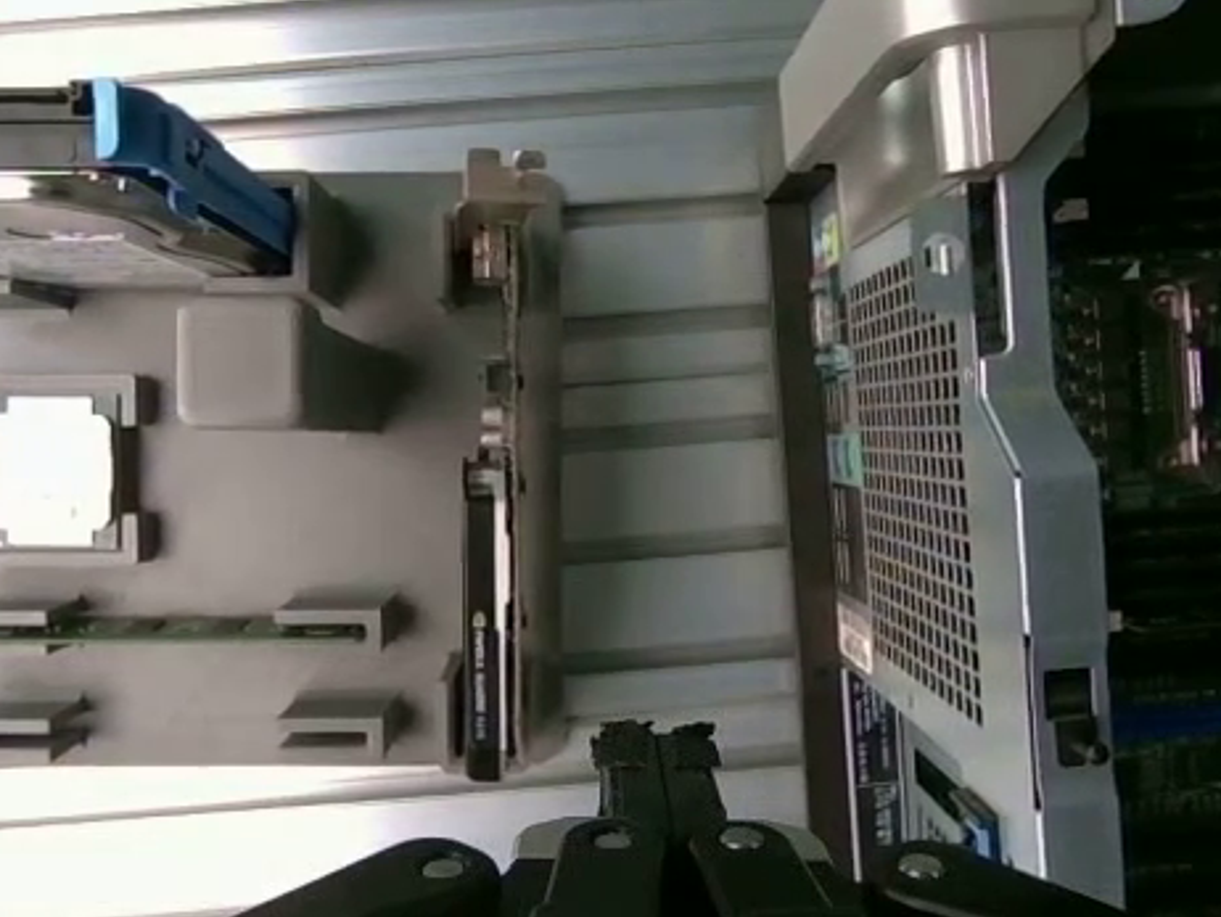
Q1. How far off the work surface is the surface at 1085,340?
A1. Its height is 0.018 metres.

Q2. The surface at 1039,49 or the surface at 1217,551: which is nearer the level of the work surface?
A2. It's the surface at 1217,551.

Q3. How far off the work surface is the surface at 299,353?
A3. It's 0.146 metres up.

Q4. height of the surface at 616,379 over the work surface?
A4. Its height is 0.000 metres.

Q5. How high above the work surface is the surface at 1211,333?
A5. Its height is 0.018 metres.

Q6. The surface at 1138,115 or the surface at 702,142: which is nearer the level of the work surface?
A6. The surface at 702,142 is lower.

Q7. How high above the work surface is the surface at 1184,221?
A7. Its height is 0.018 metres.

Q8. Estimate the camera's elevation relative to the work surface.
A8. It's 0.370 metres up.

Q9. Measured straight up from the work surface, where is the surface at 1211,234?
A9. Its height is 0.017 metres.

